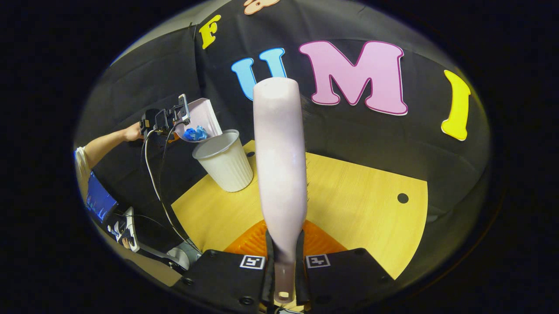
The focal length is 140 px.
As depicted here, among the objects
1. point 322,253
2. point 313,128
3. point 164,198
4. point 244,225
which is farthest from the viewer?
point 164,198

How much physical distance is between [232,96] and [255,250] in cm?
84.5

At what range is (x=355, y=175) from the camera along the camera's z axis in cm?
49.6

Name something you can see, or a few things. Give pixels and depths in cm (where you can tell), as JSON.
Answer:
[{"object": "ribbed bin", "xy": [225, 161], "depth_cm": 46.2}, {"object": "dustpan", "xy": [201, 117]}, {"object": "yellow wooden table", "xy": [358, 218], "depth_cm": 35.3}, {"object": "small broom", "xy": [279, 165], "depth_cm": 9.6}]

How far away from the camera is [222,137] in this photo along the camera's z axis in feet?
1.913

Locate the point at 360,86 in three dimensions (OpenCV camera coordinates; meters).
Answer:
(0.262, -0.278, 0.344)

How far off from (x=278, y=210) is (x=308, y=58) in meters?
0.542

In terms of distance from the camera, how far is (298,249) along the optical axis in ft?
0.270

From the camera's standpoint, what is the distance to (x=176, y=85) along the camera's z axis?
670mm

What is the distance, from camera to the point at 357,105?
40.2 centimetres

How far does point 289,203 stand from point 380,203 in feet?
1.463

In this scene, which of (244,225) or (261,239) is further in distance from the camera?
(244,225)

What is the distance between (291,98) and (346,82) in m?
0.422

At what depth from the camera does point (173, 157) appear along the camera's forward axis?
0.768 metres

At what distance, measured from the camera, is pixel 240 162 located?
0.513 m

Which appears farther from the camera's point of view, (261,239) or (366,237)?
(366,237)

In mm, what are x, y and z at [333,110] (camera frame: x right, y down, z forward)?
(204, -217, 478)

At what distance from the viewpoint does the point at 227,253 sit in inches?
2.63
